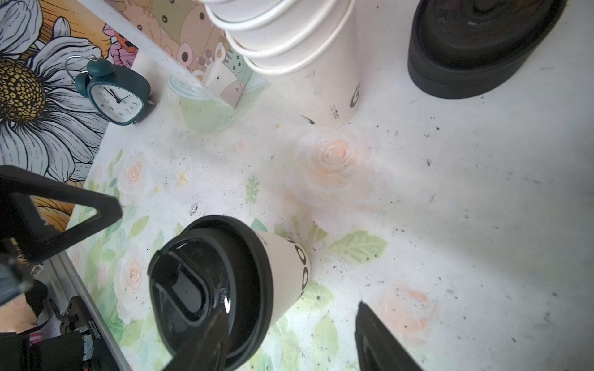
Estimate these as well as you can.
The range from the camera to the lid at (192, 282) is 12.2 centimeters.
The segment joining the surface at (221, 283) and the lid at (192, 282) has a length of 1.9 centimeters.
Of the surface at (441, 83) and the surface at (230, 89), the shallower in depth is the surface at (441, 83).
